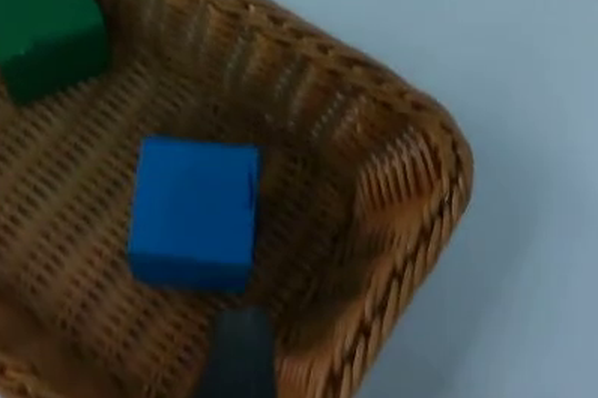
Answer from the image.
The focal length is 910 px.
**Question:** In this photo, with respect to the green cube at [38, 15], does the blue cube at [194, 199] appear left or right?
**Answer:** right

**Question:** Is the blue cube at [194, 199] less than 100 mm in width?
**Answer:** Yes

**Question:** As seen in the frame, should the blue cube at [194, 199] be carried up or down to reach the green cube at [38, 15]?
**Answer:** up

